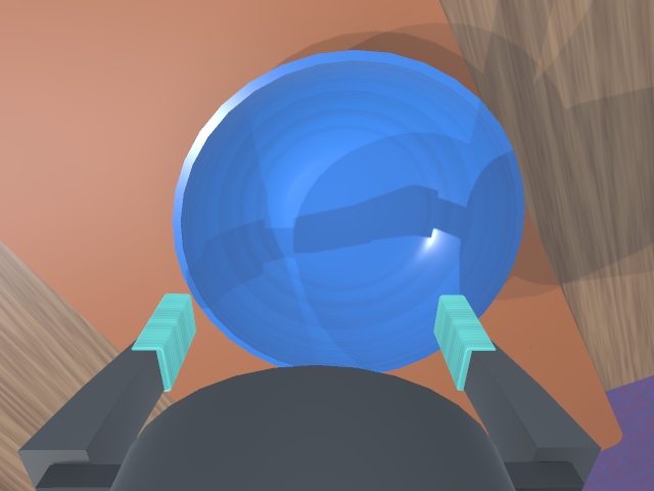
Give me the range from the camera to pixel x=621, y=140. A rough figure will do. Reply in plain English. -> It's 18 centimetres away.
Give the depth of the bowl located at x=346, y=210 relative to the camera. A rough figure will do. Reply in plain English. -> Approximately 19 centimetres.
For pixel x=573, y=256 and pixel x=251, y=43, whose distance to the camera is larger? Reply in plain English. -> Pixel x=573, y=256 is the farther one.
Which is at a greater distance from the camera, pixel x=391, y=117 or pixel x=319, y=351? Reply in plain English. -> Pixel x=319, y=351 is further.
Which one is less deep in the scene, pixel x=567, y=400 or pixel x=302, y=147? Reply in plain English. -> Going with pixel x=302, y=147.
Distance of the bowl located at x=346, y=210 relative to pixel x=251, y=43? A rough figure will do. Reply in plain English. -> The distance is about 8 centimetres.
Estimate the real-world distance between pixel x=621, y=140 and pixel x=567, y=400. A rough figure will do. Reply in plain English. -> Straight line: 16 centimetres.
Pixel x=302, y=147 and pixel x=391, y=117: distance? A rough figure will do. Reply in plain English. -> Around 4 centimetres.
